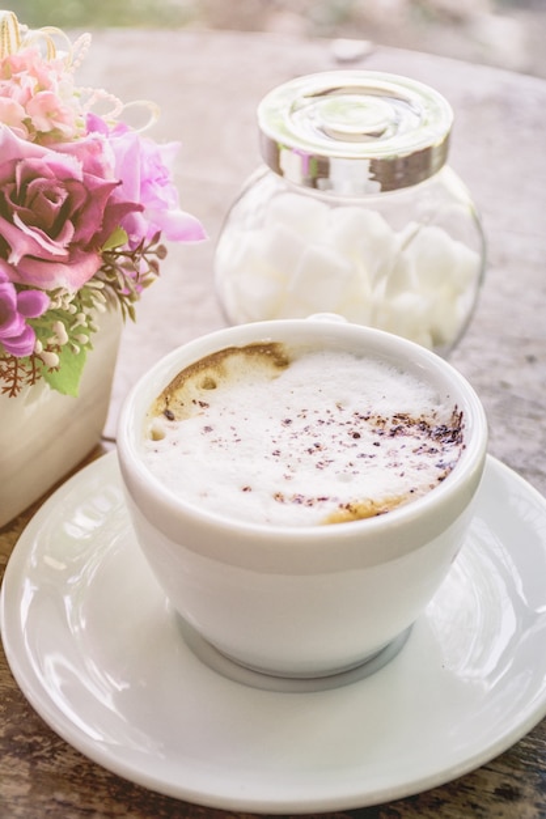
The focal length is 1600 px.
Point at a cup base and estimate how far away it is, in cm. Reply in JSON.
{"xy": [282, 680], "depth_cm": 42.2}
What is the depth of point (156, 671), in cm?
42.6
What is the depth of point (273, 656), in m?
0.411
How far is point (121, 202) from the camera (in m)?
0.468
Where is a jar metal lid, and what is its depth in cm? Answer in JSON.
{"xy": [355, 131], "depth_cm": 52.2}
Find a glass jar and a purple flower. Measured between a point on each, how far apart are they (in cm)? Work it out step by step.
Glass jar: at (354, 212), depth: about 53.7 cm
Purple flower: at (147, 186), depth: about 48.7 cm
Gap across the image: about 6.5 cm
Depth gap = 53.7 - 48.7 = 5.0 cm
Distance = sqrt(gap across the image^2 + depth gap^2) = sqrt(6.5^2 + 5.0^2) = 8.2 cm
